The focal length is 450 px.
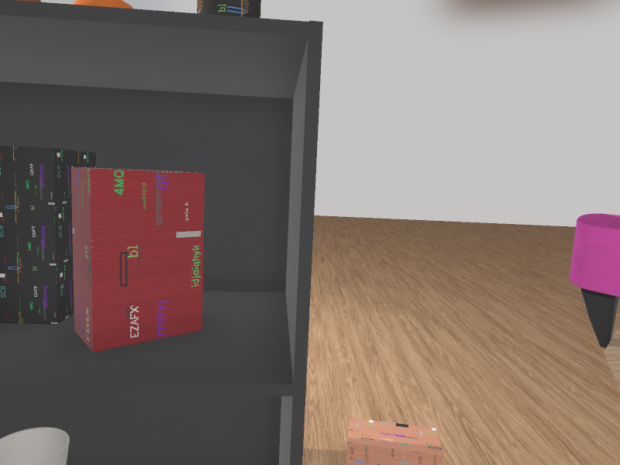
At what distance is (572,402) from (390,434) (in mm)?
494

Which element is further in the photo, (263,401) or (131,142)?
(263,401)

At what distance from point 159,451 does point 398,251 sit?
2202 mm

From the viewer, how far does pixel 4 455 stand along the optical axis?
21.10 inches

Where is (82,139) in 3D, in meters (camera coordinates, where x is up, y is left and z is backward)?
(0.115, 0.281, -0.560)

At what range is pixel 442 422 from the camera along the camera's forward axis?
0.810 metres

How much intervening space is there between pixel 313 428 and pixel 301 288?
1.729ft

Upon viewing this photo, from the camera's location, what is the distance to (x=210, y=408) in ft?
2.026

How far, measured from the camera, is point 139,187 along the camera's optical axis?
15.38 inches

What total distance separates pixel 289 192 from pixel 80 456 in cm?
45.4

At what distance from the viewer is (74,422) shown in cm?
60.6

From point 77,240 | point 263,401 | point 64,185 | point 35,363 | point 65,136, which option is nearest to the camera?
point 35,363

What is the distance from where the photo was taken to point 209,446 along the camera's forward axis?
625 mm

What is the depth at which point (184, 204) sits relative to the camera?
0.419 m

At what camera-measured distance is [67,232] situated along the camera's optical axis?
0.460 metres

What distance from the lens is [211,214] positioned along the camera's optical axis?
0.584 meters

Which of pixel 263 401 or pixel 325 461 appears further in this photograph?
pixel 325 461

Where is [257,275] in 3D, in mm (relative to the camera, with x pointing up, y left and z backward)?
(-57, 69, -599)

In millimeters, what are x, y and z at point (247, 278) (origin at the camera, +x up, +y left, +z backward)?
(-61, 82, -598)

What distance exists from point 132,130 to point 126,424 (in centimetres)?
38.9

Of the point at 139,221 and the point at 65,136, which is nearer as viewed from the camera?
the point at 139,221

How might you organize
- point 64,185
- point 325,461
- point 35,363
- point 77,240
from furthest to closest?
point 325,461, point 64,185, point 77,240, point 35,363

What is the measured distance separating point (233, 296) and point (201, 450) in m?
0.231
